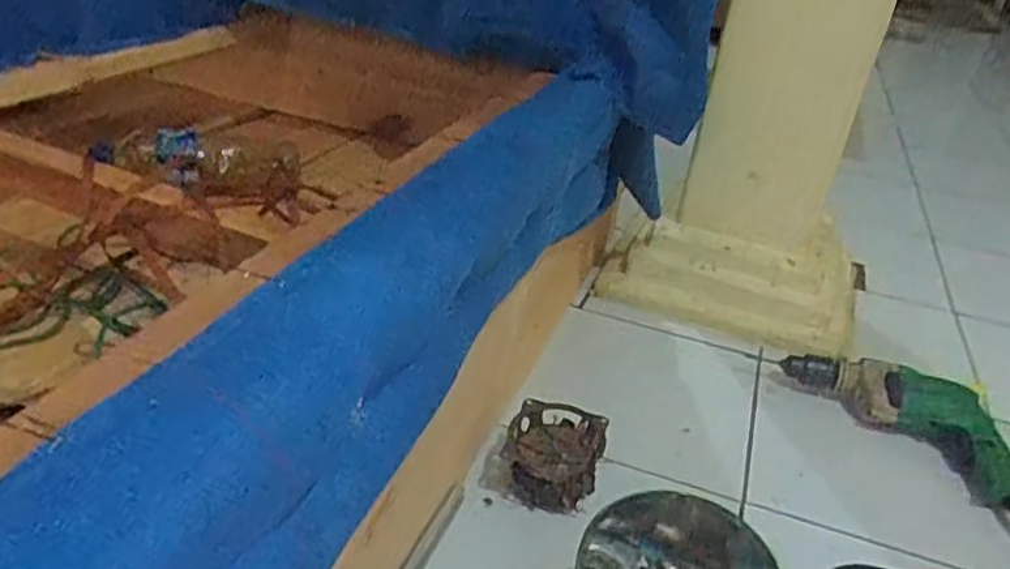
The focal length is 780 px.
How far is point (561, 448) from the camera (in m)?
0.79
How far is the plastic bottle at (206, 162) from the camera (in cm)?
89.4
